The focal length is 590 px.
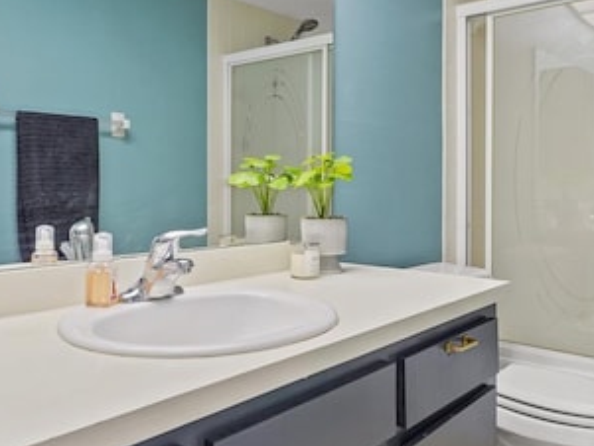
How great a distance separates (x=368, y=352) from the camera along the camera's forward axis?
1039 mm

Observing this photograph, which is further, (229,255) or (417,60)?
(417,60)

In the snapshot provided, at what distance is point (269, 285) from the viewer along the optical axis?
1505 mm

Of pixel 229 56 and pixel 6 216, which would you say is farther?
pixel 229 56

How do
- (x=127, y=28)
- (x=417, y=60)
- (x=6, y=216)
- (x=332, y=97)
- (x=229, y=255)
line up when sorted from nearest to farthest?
(x=6, y=216), (x=127, y=28), (x=229, y=255), (x=332, y=97), (x=417, y=60)

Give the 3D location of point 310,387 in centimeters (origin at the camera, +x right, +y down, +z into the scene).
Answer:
(2, 26, 94)

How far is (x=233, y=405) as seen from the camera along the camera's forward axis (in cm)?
79

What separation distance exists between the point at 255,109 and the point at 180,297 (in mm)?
627

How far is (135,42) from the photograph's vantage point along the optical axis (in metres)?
1.34

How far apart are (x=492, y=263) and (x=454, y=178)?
1.38 feet

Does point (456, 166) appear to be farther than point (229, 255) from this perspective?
Yes

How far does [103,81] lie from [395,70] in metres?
1.23

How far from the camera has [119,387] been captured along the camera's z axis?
0.72m

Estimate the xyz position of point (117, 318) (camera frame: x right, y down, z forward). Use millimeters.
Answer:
(-332, 176, 1095)

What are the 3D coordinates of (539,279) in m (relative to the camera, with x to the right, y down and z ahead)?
(1.04, 0.24, 2.55)

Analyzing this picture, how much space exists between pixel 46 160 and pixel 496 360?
1163 millimetres

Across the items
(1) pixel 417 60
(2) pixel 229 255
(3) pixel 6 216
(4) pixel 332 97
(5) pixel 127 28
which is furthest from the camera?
(1) pixel 417 60

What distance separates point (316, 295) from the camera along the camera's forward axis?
1375 mm

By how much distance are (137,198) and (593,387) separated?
150cm

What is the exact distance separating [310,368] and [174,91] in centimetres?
82

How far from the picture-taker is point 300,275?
1602 millimetres

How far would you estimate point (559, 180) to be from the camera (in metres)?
2.49

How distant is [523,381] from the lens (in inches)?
75.2
